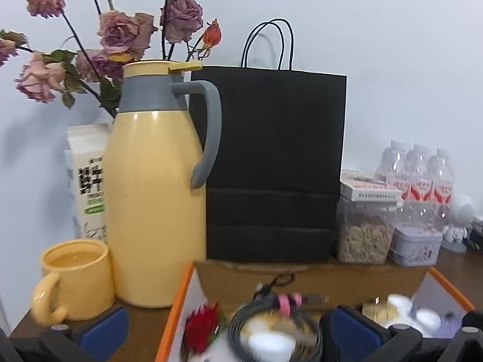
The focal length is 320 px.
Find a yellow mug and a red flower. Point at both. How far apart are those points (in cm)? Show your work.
Yellow mug: at (75, 279), depth ~ 35.0 cm
Red flower: at (201, 322), depth ~ 29.1 cm
Difference in the image plane ~ 16.2 cm
Depth difference = 35.0 - 29.1 = 5.9 cm
Straight-line distance = sqrt(difference in the image plane**2 + depth difference**2) = sqrt(16.2**2 + 5.9**2) = 17.2 cm
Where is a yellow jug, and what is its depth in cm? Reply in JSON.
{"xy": [156, 209], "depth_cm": 37.1}
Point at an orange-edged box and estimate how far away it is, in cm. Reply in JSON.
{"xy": [165, 343], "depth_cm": 24.2}
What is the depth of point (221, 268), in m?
0.390
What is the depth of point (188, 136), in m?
0.374
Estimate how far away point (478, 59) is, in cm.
52.8
